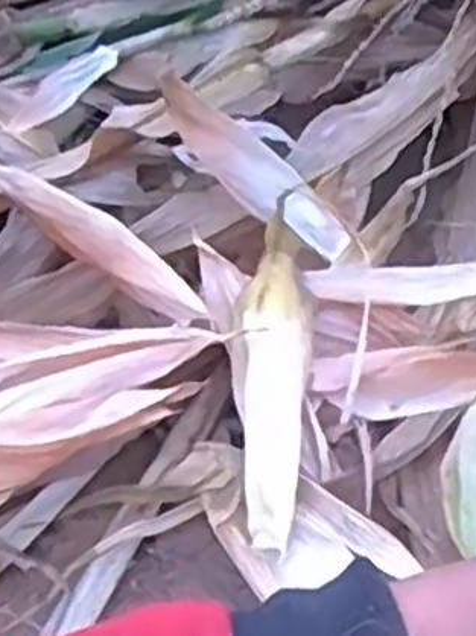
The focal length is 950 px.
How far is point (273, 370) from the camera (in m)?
0.676
